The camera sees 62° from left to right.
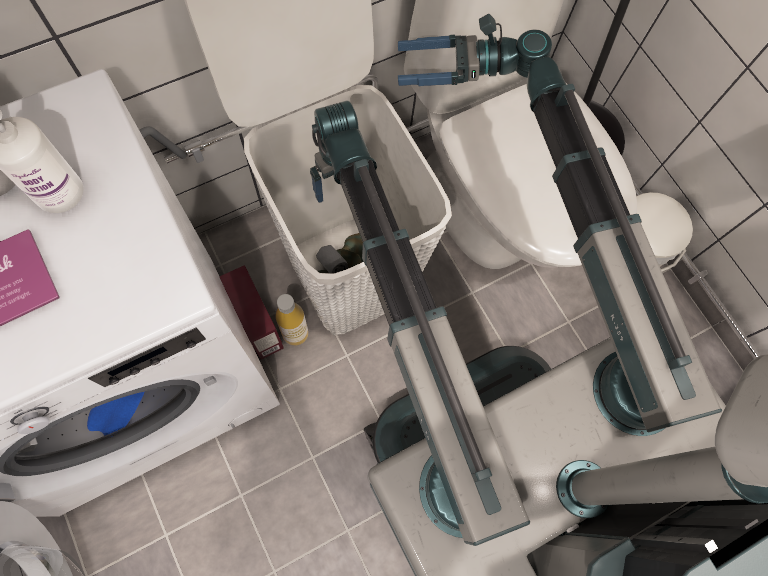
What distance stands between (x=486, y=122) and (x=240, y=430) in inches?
39.42

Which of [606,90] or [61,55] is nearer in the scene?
[61,55]

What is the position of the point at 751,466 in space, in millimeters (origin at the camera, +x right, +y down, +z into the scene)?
(270, 131, 471)

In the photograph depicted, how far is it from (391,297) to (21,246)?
54.4cm

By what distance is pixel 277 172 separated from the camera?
58.84 inches

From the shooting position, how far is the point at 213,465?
65.24 inches

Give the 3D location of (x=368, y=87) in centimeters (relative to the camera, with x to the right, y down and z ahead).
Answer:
(-3.3, -43.1, 137.7)

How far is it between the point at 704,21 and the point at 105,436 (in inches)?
63.07

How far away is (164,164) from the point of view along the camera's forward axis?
59.29 inches

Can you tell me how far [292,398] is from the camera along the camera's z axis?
1723 millimetres

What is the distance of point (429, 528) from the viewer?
1.006 meters

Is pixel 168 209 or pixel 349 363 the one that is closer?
pixel 168 209

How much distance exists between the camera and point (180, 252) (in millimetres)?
942

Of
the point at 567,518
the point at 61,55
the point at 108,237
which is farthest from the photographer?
the point at 61,55

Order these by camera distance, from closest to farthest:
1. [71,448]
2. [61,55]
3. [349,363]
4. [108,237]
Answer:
[108,237], [61,55], [71,448], [349,363]

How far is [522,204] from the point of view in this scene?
1.428 m

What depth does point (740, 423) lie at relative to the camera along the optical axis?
48.0 cm

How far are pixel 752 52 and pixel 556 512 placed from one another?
3.375ft

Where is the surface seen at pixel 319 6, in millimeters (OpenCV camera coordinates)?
(-118, -515, 1170)

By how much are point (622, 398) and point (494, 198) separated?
1.863 ft

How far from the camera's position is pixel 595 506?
3.311ft

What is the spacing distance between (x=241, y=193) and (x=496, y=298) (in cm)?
78.2

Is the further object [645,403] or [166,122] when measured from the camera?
[166,122]
